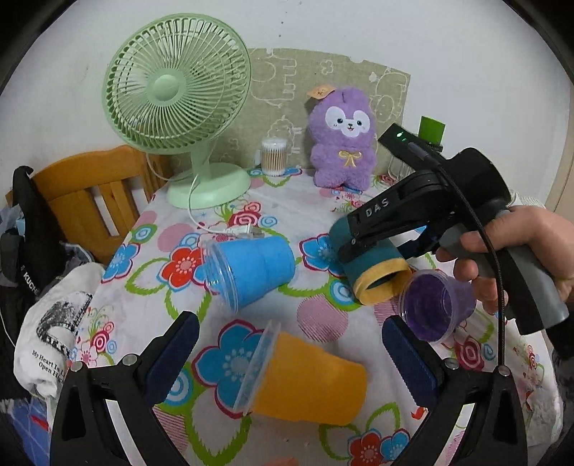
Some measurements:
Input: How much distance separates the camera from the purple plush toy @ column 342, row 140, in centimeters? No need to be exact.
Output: The camera is 37 centimeters from the purple plush toy @ column 342, row 140.
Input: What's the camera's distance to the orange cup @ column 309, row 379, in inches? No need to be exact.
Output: Roughly 5 inches.
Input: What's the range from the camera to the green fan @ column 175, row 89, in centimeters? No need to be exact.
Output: Looks like 19 centimeters.
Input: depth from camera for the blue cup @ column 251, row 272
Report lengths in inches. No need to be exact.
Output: Roughly 7 inches from the viewpoint.
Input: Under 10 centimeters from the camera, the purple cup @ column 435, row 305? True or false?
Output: False.
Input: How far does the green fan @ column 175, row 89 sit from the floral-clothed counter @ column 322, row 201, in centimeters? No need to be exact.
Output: ~30 centimeters
